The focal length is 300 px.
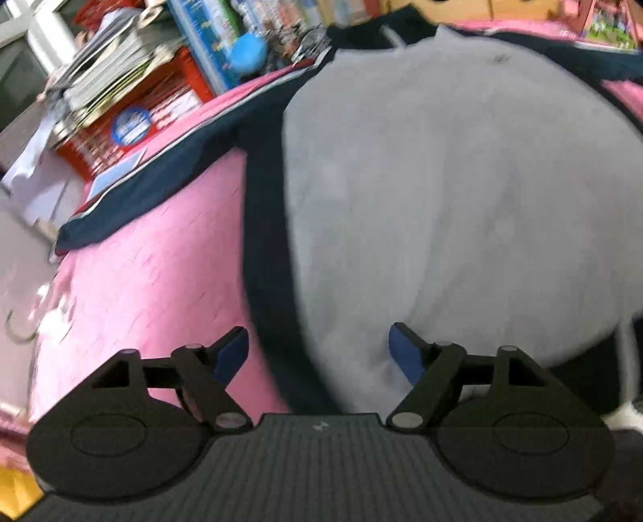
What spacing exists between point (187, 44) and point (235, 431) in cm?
55.2

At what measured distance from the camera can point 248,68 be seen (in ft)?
1.355

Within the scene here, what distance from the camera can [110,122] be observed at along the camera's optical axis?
0.413 meters

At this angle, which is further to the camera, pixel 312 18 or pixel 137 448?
pixel 312 18

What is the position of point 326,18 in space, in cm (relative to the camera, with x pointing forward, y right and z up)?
(40.7, -0.1, 44.9)

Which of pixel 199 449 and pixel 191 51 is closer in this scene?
pixel 199 449

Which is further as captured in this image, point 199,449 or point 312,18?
point 312,18

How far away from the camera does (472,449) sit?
48 mm

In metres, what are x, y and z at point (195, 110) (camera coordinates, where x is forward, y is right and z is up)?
(0.454, -0.239, 0.283)

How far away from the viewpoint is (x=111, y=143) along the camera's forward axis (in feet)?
1.470

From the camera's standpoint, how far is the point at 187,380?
2.99 inches

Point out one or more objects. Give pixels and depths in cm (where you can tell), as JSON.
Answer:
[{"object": "books", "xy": [200, 48], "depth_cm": 37.3}, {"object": "jacket", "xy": [442, 192]}, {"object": "pink blanket", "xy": [152, 273]}, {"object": "collar", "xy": [382, 28]}]

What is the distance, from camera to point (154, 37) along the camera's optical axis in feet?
1.037

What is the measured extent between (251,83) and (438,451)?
53.4cm

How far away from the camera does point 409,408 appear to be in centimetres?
6.5

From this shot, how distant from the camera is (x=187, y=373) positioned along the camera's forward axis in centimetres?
7.9

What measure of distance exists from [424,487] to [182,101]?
0.588 metres

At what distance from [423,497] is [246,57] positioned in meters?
0.550
